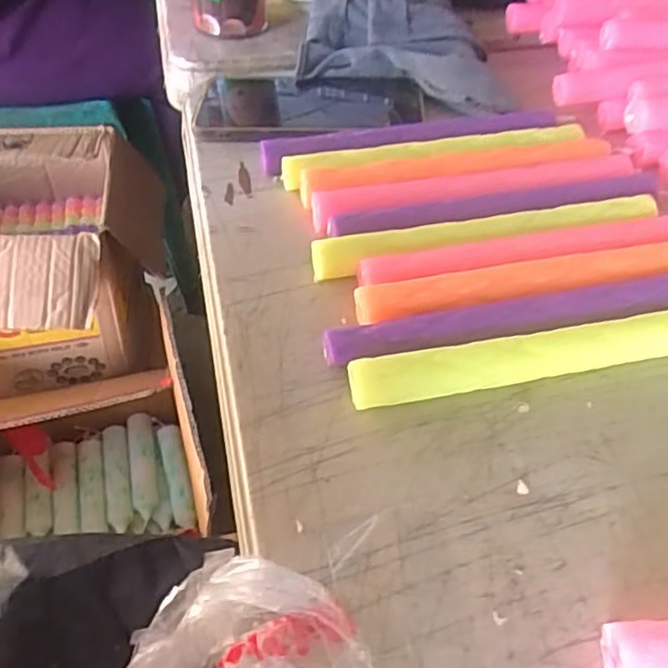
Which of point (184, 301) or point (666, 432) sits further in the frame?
point (184, 301)

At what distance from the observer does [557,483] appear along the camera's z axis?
0.275 meters

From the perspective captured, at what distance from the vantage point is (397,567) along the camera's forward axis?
0.250 meters

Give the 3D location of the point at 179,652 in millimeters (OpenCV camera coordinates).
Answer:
(-61, 126, 264)

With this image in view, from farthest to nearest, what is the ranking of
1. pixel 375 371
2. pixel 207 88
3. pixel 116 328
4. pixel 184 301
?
pixel 184 301 > pixel 116 328 > pixel 207 88 > pixel 375 371

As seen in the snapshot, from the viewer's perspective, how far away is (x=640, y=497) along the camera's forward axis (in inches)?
10.67

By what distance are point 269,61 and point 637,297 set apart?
36.0cm

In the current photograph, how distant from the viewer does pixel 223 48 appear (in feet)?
1.818

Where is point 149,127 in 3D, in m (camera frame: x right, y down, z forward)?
(-0.298, -0.333, 1.077)

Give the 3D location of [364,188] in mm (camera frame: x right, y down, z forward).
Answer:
(17, -83, 382)

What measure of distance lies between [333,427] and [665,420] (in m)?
0.148

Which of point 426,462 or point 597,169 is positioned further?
point 597,169

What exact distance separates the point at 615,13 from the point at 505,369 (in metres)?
0.330

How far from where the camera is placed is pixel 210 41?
1.850 ft

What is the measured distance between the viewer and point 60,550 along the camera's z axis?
384 millimetres

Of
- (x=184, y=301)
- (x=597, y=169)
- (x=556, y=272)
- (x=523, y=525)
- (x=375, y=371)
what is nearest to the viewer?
(x=523, y=525)

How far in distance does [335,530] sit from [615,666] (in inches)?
4.14

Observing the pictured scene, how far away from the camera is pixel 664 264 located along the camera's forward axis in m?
0.345

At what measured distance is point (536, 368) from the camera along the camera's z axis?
308 millimetres

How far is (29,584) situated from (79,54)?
81.7 centimetres

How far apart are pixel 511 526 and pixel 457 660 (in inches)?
2.25

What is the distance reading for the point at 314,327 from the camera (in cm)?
33.9

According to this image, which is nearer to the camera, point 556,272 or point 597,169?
point 556,272
